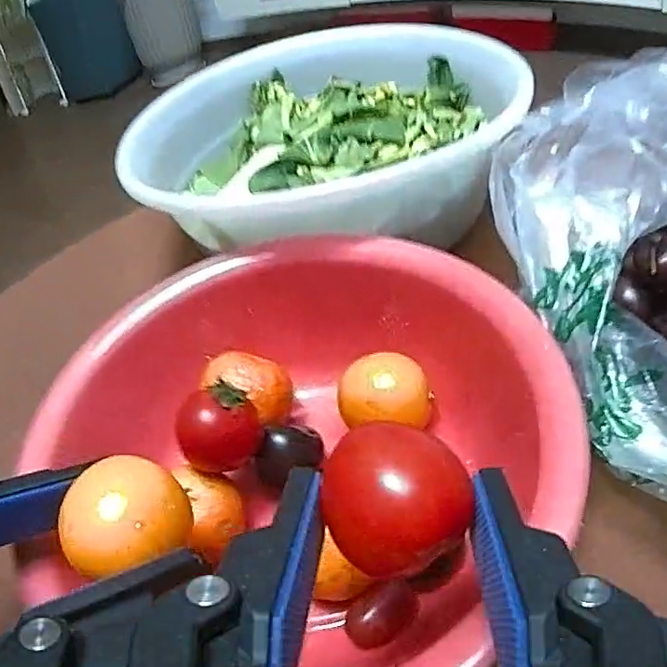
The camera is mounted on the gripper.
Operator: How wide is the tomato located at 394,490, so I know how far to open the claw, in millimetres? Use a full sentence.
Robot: From the image, the width of the tomato located at 394,490 is estimated at 29 mm.
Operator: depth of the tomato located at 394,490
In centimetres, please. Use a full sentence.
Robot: Relative to the camera, the tomato located at 394,490 sits at a depth of 11 cm.
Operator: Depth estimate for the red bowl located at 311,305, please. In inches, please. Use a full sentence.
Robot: Along the camera's viewing axis, the red bowl located at 311,305 is 10 in out.
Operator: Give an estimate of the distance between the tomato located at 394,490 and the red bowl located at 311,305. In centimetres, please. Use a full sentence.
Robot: The tomato located at 394,490 and the red bowl located at 311,305 sit about 15 cm from each other.
